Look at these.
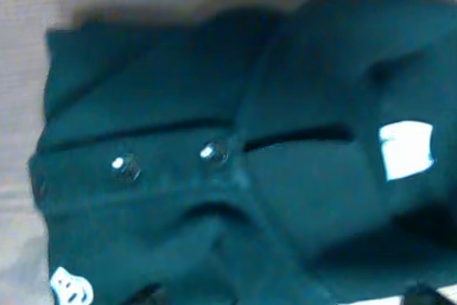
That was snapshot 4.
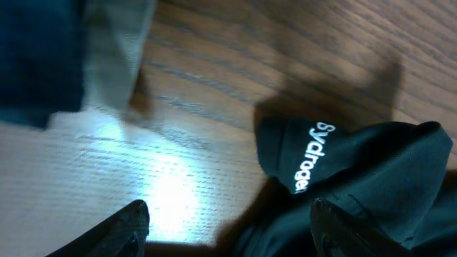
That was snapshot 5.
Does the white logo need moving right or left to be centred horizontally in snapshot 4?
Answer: right
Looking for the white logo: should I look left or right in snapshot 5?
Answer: right
